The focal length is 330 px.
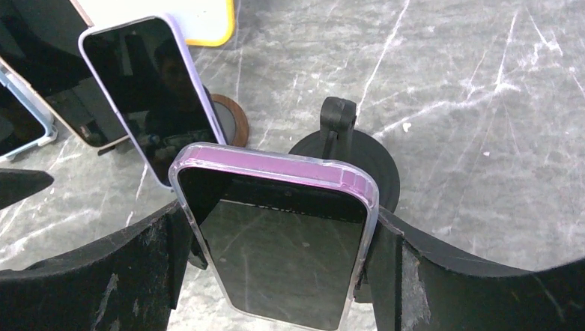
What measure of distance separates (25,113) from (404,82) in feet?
1.302

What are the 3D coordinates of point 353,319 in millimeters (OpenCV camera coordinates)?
(51, 130, 274)

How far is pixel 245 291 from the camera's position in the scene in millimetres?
173

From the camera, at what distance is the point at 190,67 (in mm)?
250

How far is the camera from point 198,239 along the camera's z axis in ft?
0.473

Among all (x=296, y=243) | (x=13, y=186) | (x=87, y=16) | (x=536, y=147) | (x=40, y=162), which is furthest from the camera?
(x=40, y=162)

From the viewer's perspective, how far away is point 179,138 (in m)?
0.284

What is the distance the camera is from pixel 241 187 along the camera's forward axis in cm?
11.4

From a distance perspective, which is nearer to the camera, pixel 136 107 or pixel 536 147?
pixel 136 107

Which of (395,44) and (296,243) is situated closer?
(296,243)

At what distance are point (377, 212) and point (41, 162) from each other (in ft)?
1.322

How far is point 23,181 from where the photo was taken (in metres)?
0.223

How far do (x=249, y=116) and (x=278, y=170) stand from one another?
0.823 feet

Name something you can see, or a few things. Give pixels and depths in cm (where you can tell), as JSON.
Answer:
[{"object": "stand", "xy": [341, 119]}, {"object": "phone", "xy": [279, 272], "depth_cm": 15.0}, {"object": "worktop", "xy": [493, 100], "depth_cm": 31.9}]

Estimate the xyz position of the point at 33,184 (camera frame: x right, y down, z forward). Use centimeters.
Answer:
(-18.3, 1.3, 22.7)

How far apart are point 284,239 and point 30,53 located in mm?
275

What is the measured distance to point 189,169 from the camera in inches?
4.43

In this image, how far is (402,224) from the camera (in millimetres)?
108
